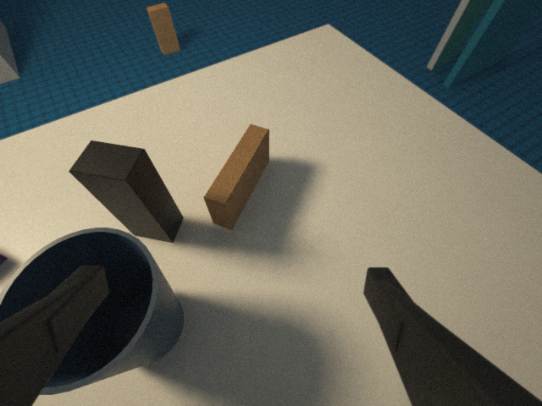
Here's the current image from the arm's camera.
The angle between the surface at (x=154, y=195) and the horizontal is 90°.
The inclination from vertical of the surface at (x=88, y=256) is 7°.
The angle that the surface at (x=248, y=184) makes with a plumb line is 0°.
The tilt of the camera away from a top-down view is 31°.
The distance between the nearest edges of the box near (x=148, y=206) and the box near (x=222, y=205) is 1.3 inches.
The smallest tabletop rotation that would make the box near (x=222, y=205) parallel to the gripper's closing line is 67°.
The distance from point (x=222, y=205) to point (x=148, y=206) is 2.4 inches.
